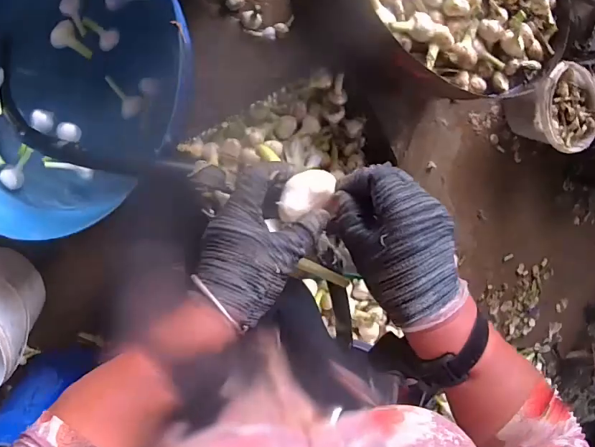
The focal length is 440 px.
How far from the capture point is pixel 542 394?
334 millimetres

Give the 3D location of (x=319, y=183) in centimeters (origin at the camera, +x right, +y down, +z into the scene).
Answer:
(1.8, -3.3, 36.6)

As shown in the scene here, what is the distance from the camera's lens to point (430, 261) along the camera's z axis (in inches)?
12.77

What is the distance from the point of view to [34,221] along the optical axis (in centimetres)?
75.7

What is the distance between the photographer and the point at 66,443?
0.865ft

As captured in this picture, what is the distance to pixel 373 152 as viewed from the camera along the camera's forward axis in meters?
1.027

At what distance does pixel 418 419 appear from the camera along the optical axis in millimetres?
284

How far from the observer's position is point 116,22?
2.543 ft

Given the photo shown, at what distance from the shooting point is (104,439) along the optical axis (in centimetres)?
28.5

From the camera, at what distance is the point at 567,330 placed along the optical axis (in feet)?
5.411
